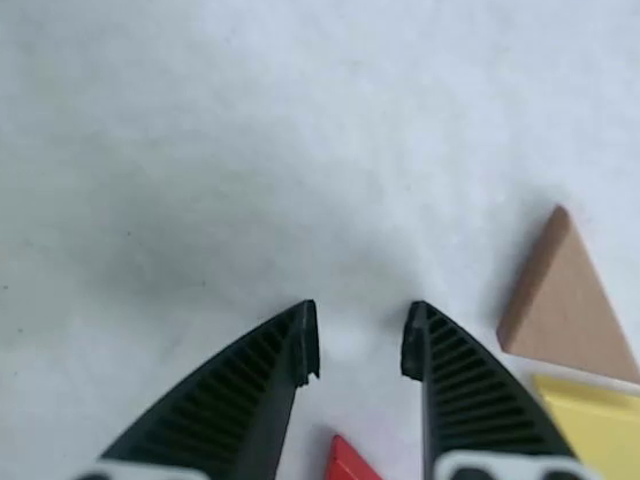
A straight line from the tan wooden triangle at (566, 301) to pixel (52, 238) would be 4.5 in long.
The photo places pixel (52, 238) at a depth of 4.8 in.
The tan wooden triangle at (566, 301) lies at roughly 4.2 in from the camera.
